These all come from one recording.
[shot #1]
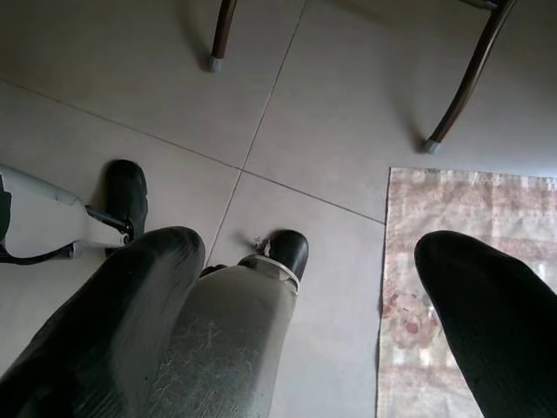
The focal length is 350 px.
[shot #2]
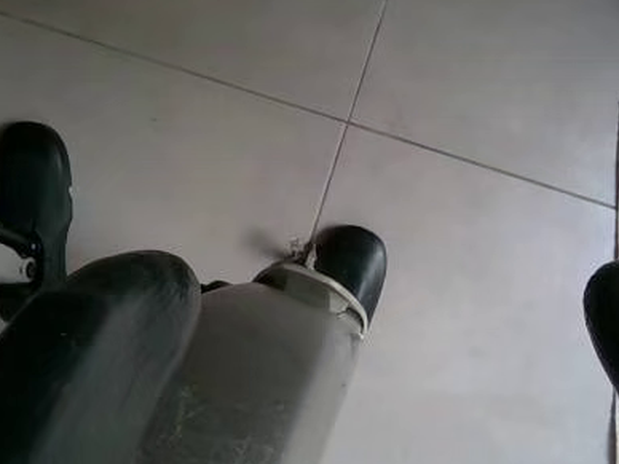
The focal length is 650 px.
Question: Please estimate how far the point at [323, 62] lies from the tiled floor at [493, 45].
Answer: About 17.3 centimeters

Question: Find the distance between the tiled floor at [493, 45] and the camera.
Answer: About 63.6 centimeters

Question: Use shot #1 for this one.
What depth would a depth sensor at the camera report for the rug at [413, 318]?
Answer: About 65.5 centimeters

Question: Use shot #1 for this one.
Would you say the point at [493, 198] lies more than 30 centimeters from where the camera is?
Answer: Yep

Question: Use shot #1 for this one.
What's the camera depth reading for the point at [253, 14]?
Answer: About 65.7 centimeters

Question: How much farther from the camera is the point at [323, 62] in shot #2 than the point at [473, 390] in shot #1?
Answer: 55.9 centimeters

